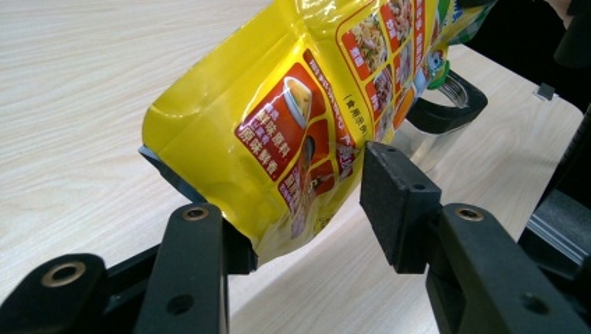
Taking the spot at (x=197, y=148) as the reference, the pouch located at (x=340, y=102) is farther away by 2.2 centimetres.
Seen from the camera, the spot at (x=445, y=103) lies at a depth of 26.3 centimetres.
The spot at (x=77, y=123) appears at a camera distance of 24.6 centimetres.
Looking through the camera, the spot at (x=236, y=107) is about 8.0 centimetres away.
